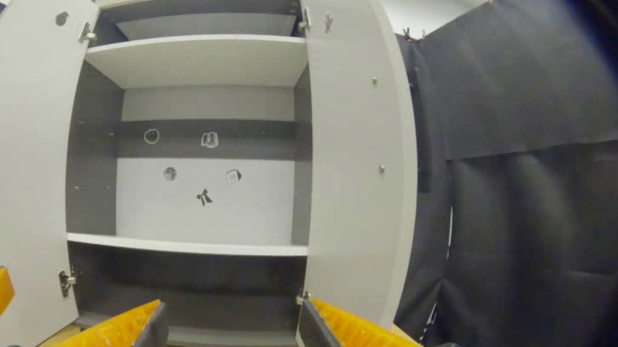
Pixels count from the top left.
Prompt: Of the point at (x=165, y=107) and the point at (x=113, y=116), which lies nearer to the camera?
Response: the point at (x=113, y=116)

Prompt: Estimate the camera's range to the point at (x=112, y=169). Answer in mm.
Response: 589 millimetres

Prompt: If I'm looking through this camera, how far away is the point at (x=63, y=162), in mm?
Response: 349 millimetres

